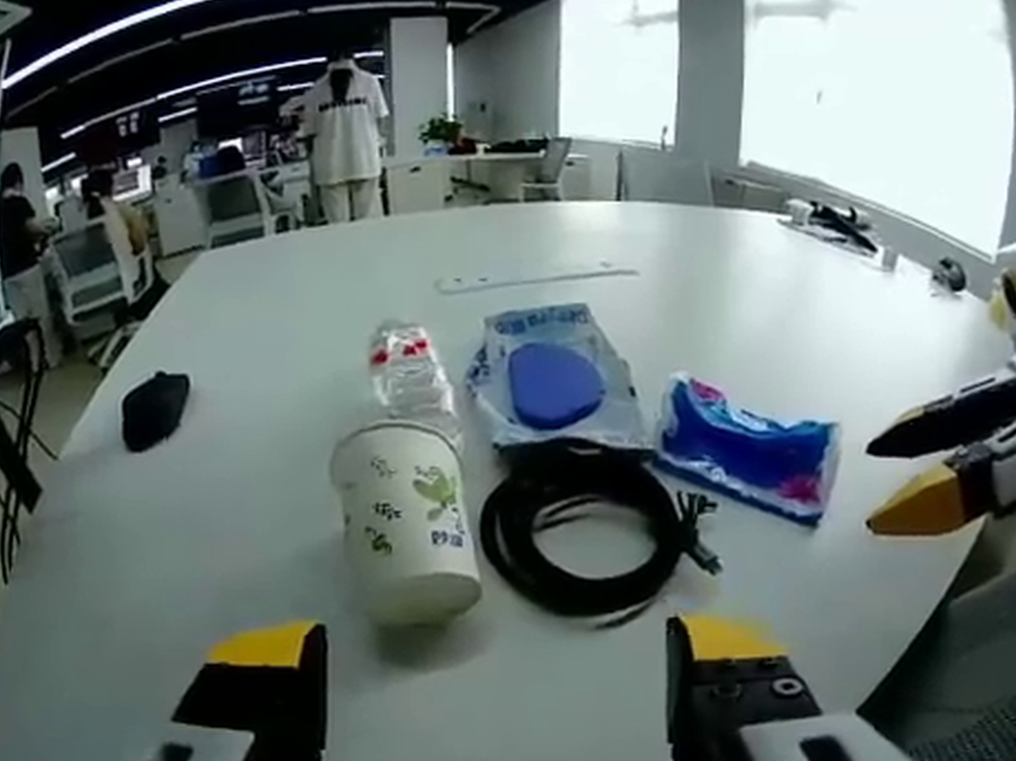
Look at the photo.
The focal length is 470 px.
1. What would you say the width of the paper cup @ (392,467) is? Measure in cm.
5.5 centimetres
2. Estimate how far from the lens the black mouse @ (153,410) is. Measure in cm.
31.5 centimetres
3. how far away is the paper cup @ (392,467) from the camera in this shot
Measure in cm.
20.5 centimetres
